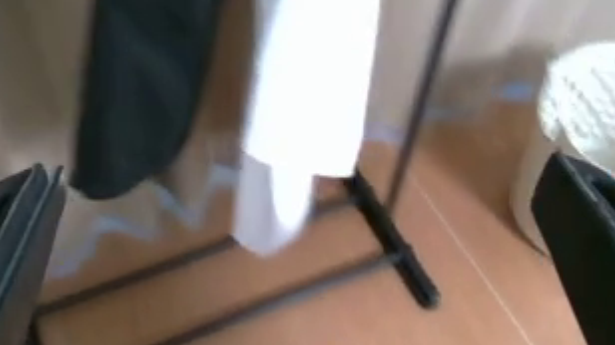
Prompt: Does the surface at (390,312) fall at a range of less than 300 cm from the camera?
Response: Yes

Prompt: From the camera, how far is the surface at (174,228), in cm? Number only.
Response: 134.1

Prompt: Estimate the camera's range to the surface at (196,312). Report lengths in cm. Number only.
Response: 123.1

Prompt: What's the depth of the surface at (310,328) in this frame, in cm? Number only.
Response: 124.0

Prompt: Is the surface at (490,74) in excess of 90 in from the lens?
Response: No

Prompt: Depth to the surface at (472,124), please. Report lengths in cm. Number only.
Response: 155.2

